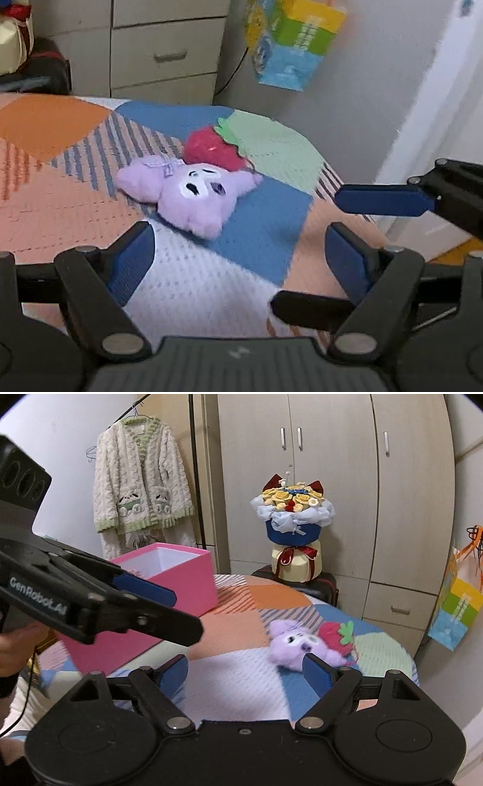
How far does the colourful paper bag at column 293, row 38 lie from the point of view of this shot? 26.5 inches
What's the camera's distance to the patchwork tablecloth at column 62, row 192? 12.9 inches
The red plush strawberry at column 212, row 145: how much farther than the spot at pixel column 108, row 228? 2.1 inches
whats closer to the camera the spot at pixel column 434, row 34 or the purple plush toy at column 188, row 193 The purple plush toy at column 188, row 193
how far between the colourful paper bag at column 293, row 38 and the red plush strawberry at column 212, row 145 16.0 inches
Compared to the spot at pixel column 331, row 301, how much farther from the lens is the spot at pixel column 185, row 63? 37.4 inches
